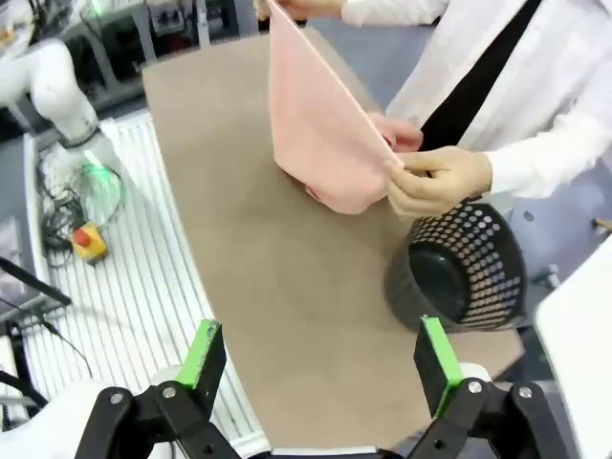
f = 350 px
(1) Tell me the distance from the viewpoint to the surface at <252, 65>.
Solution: Around 0.931 m.
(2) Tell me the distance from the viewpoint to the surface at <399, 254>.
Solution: Around 0.617 m.
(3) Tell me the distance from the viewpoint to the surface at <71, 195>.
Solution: Around 0.822 m.
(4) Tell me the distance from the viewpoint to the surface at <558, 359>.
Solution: Around 0.695 m.
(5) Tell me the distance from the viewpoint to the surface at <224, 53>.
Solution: Around 0.946 m.
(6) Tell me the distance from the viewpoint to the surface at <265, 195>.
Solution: Around 0.758 m.
